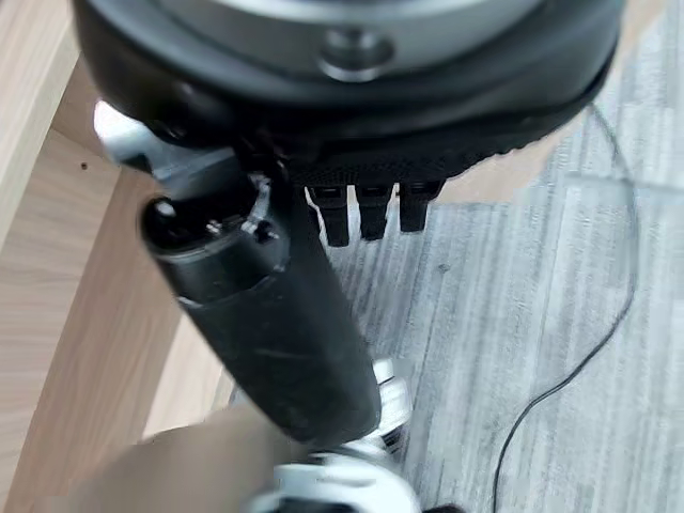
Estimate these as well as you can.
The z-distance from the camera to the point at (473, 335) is five hundred ninety-four millimetres.
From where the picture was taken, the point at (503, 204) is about six hundred twenty-two millimetres away.
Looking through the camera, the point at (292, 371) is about eighty-one millimetres away.
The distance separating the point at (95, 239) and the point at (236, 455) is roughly six hundred one millimetres.
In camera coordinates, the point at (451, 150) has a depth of sixty-five millimetres.
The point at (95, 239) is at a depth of six hundred nineteen millimetres.
